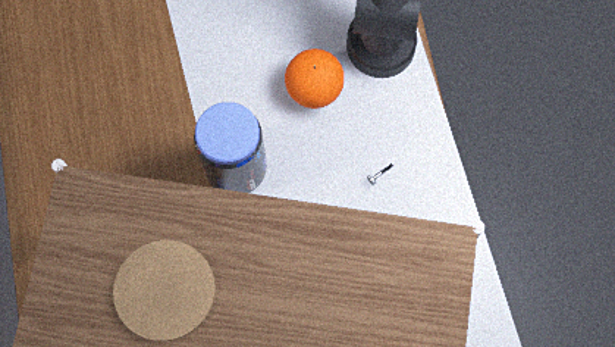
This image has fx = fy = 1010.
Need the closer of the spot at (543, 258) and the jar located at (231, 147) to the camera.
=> The jar located at (231, 147)
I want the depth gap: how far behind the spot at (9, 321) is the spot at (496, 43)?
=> 0.59 meters
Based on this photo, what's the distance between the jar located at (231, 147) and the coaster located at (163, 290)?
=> 0.23 meters
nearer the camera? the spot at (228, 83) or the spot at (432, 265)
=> The spot at (432, 265)
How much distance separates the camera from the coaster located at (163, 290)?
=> 1.01 meters
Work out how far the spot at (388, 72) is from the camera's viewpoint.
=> 1.34 meters
